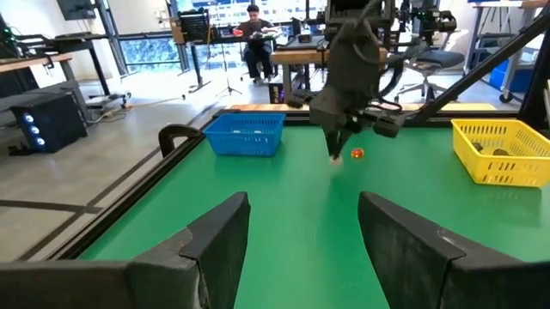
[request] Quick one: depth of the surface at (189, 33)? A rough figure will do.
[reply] 361 cm
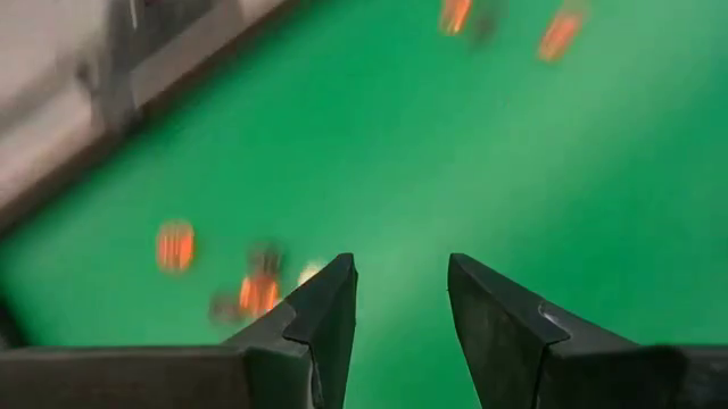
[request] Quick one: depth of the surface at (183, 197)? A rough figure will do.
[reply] 24 cm
